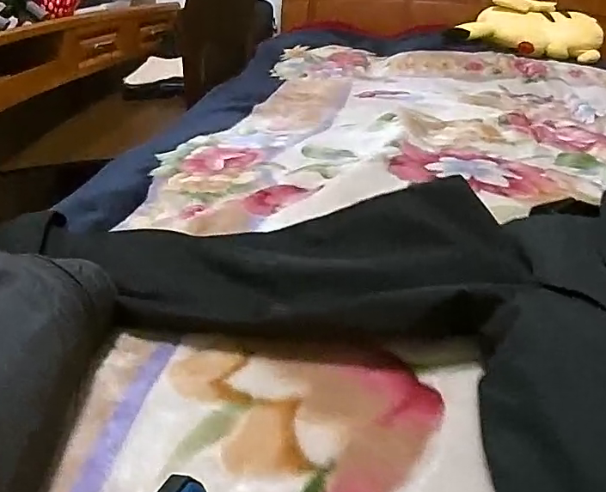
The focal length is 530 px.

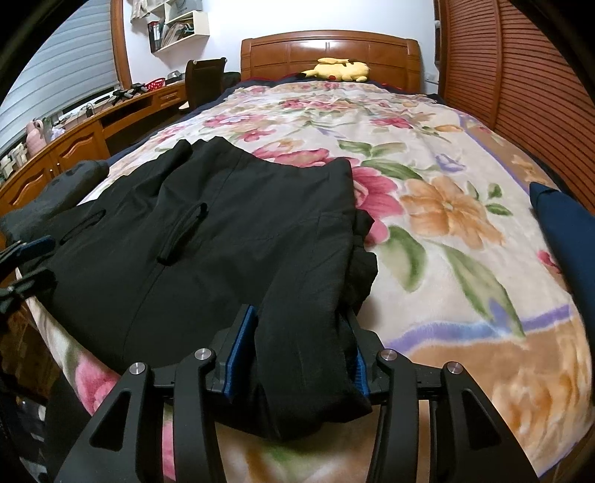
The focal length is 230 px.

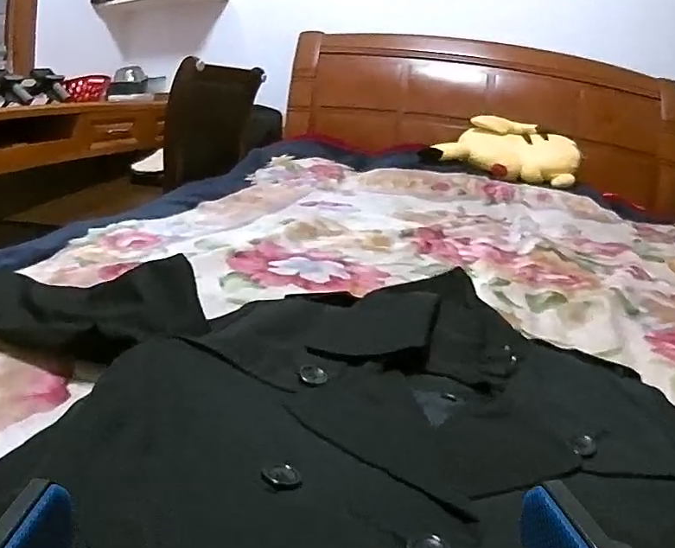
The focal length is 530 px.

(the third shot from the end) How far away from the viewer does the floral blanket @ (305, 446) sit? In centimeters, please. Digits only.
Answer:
21.9
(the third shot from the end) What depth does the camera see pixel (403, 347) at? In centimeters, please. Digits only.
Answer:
27.8
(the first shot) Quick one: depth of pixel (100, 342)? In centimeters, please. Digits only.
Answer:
28.9
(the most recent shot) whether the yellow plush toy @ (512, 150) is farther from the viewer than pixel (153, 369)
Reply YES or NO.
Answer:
YES.
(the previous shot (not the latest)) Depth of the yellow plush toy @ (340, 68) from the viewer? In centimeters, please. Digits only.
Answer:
110.4
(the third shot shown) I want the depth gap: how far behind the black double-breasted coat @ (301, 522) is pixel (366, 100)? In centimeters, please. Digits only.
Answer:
146.6
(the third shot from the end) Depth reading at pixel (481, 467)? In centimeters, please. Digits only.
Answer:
20.0
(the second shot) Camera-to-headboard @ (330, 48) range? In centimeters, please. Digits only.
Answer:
113.3
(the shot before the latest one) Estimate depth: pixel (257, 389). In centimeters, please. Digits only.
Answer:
8.2
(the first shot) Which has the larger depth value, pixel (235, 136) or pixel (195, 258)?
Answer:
pixel (235, 136)
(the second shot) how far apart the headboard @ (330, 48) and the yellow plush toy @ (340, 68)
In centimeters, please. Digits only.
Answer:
24.9
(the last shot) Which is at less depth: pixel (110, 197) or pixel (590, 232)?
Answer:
pixel (590, 232)
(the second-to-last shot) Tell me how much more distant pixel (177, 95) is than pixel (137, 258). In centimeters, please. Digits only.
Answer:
106.8
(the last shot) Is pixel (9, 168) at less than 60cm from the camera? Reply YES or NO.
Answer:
NO.
